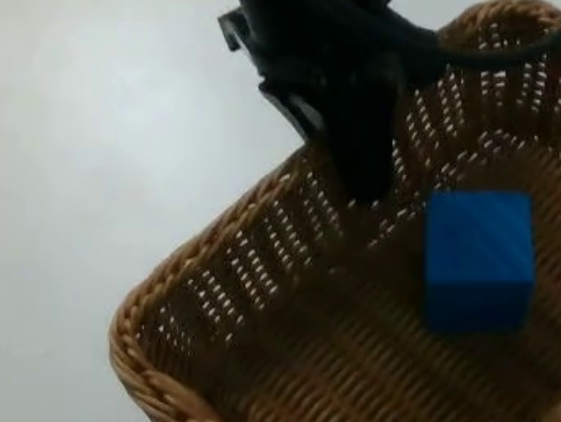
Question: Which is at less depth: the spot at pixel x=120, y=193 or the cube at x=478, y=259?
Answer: the cube at x=478, y=259

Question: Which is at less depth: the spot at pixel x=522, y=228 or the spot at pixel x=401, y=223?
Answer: the spot at pixel x=522, y=228

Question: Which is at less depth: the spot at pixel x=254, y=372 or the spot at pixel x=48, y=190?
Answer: the spot at pixel x=254, y=372

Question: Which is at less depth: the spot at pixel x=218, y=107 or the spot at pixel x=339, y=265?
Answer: the spot at pixel x=339, y=265

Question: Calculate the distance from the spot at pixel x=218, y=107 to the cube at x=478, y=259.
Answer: 8.7 inches

